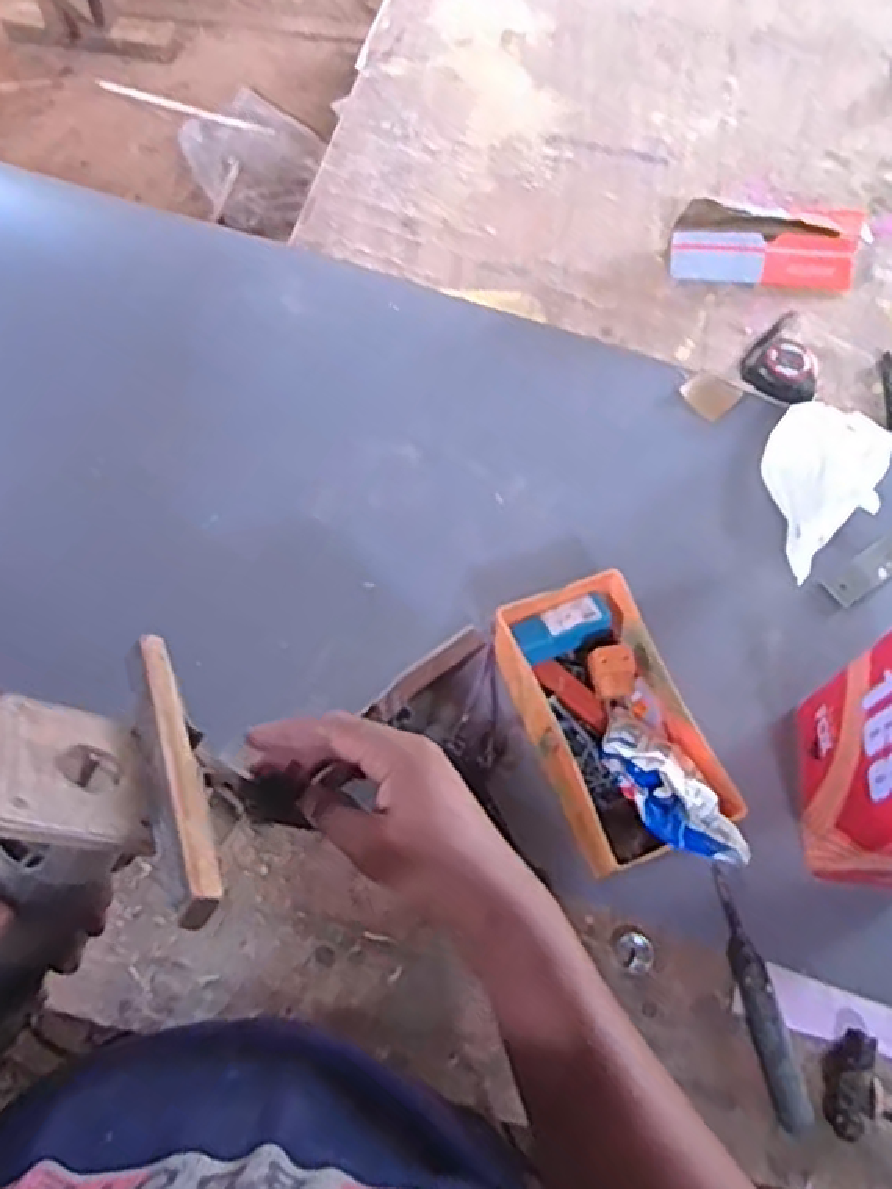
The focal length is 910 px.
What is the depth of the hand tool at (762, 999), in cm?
73.5
